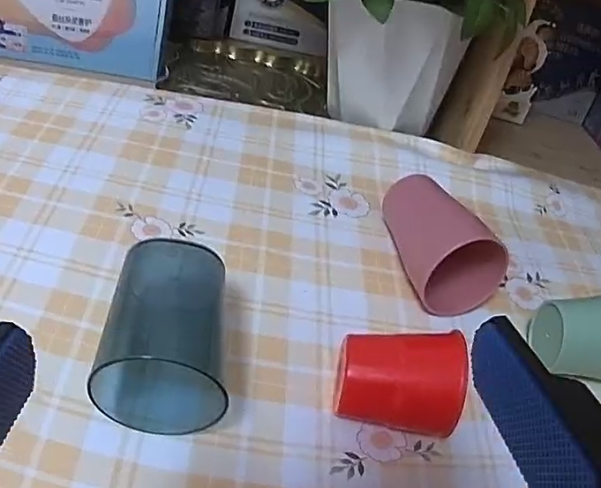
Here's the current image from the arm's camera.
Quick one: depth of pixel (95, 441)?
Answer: The camera is 26.0 cm from pixel (95, 441).
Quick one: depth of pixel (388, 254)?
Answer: The camera is 43.9 cm from pixel (388, 254).
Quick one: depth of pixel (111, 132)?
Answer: The camera is 46.8 cm from pixel (111, 132).
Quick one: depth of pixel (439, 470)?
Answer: The camera is 29.8 cm from pixel (439, 470).
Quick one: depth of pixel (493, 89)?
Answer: The camera is 52.4 cm from pixel (493, 89).
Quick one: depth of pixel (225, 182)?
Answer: The camera is 45.6 cm from pixel (225, 182).
